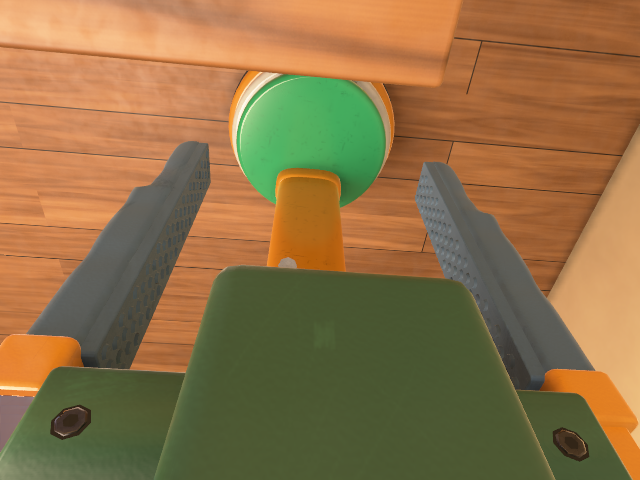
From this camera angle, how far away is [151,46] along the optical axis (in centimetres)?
37.2

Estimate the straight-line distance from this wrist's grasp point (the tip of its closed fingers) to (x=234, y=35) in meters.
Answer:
0.260

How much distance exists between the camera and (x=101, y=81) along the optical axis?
3.613 ft

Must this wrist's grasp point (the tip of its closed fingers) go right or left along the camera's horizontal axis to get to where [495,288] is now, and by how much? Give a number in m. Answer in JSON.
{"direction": "right", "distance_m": 0.044}

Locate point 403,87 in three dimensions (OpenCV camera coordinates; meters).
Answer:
(0.218, -0.398, 1.118)

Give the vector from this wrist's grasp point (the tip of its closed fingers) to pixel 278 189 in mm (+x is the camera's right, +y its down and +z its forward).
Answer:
(-94, -90, 825)

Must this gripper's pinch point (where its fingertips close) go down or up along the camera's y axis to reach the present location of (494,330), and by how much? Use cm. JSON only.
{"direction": "down", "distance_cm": 4.7}

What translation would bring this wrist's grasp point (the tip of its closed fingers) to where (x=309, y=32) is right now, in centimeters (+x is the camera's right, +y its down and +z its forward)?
(-0.7, -15.1, 20.0)

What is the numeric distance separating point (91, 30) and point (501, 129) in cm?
108.5

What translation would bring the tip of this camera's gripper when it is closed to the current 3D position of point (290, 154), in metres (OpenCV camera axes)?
(-0.068, -0.175, 0.841)

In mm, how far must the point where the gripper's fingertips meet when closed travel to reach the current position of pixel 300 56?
251

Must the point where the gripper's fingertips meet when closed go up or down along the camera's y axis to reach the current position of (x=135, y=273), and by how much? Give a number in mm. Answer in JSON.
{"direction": "down", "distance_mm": 34}

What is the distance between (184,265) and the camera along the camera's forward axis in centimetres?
144.7

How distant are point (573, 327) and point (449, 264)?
1.516 meters

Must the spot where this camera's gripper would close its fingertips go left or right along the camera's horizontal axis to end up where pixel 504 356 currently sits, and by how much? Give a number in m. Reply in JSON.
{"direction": "right", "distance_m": 0.042}

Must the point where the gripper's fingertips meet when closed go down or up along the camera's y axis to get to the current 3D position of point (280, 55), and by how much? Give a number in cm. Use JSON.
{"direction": "up", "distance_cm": 13.6}

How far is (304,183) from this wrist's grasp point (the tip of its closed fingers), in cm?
81.9

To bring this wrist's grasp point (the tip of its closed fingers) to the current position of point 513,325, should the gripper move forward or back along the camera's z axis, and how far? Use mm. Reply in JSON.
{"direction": "back", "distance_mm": 73}

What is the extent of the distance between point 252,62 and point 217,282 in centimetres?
37.2

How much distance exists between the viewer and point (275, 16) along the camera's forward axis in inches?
14.15
